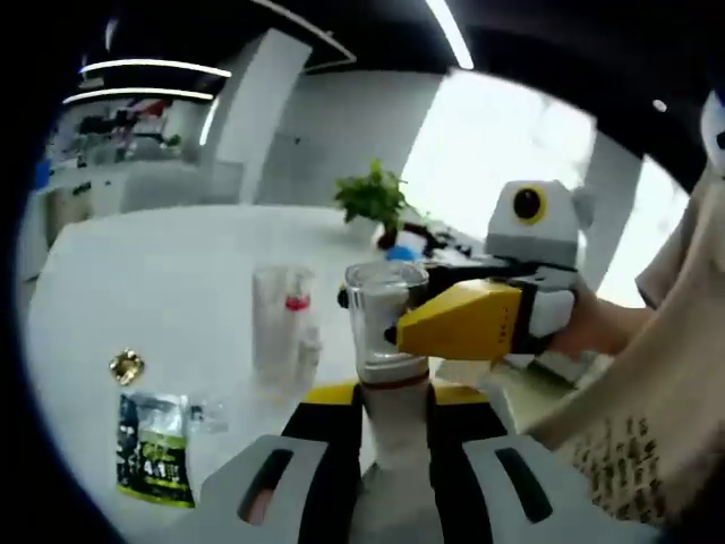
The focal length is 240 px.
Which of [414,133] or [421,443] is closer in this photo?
[421,443]

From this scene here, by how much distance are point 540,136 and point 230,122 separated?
3.125 metres

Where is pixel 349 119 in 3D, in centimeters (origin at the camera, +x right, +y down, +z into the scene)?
(-44.2, -191.3, 241.5)

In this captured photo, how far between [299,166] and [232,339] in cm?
306.7

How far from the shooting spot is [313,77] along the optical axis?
2416mm

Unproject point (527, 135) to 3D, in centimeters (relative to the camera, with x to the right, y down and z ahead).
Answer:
(136.4, -138.7, 172.8)

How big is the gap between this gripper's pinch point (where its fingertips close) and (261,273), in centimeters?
18.1

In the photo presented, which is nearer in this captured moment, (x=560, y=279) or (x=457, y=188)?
(x=560, y=279)

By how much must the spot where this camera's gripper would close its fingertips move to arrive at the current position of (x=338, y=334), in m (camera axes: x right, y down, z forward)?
(-0.096, 0.064, 0.356)

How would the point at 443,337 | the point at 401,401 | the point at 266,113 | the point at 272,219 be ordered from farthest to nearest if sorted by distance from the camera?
1. the point at 266,113
2. the point at 272,219
3. the point at 401,401
4. the point at 443,337

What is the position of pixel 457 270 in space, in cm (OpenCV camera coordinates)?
(4.1, -0.5, 13.7)

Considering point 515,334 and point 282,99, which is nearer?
point 515,334

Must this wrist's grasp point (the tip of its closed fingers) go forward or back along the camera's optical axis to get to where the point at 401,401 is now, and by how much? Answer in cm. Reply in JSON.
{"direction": "back", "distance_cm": 3.2}

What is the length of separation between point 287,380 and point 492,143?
2.468 metres

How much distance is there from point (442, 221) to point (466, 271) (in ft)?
7.533

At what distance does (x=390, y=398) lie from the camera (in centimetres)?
9.2

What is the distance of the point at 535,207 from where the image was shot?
14.0 centimetres

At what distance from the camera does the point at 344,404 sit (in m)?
0.088

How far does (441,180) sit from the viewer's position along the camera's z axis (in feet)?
7.288

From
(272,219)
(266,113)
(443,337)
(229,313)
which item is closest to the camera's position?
(443,337)

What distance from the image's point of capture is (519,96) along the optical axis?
1627 mm

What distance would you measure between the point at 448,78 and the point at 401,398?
115.27 inches

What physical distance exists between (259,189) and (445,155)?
265.5 cm

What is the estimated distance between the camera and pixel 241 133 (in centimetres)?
190.9

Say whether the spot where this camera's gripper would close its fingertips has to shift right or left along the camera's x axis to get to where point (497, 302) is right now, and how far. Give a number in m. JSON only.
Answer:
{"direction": "right", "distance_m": 0.040}

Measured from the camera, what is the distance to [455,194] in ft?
7.193

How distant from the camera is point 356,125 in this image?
94.79 inches
